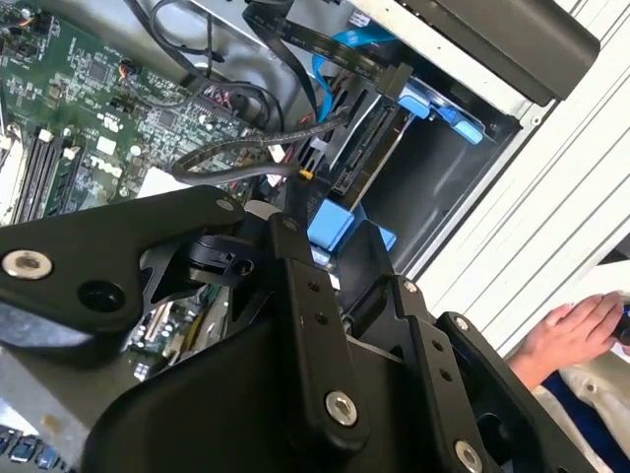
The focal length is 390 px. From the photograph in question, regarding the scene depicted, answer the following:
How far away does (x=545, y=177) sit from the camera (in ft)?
1.248

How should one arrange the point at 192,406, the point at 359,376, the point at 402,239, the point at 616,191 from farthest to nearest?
the point at 616,191 > the point at 402,239 > the point at 359,376 > the point at 192,406

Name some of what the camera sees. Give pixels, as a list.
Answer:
- thin blue wire (354, 40)

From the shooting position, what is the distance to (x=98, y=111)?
1.029 ft

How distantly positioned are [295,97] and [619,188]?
33.7cm

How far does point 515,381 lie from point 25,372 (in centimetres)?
11.0

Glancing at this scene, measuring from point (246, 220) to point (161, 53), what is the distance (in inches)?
10.08

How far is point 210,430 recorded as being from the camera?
6.0 centimetres

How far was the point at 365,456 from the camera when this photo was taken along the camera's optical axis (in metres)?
0.067

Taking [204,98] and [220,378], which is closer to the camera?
[220,378]

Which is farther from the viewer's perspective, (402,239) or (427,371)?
(402,239)

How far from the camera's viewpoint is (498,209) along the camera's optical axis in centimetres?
39.4

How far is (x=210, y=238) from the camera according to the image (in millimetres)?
103

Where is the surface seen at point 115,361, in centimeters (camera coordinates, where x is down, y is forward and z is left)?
(2.2, 6.8, 3.5)

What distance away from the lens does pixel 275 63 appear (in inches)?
12.37

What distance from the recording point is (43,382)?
60 millimetres

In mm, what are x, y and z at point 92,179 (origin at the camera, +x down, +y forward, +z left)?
(-48, 338, 193)

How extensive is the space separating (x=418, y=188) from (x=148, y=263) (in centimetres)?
20.6
